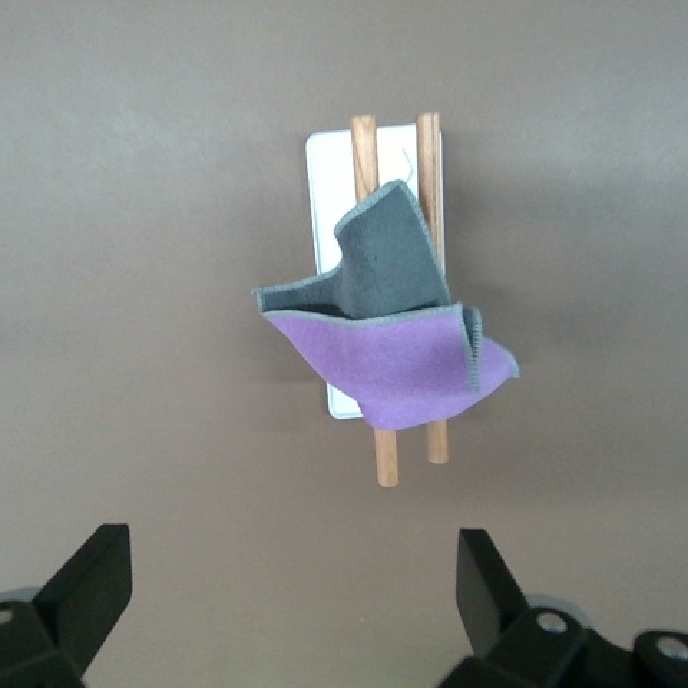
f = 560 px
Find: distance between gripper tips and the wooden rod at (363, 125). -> It's 24.4 cm.
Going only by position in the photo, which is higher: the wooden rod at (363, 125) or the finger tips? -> The wooden rod at (363, 125) is higher in the photo.
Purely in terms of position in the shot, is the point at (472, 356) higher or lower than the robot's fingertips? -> The point at (472, 356) is higher in the shot.
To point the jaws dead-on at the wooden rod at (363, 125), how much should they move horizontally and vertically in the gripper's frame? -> Move the gripper 2.8 cm to the right and 17.6 cm up.
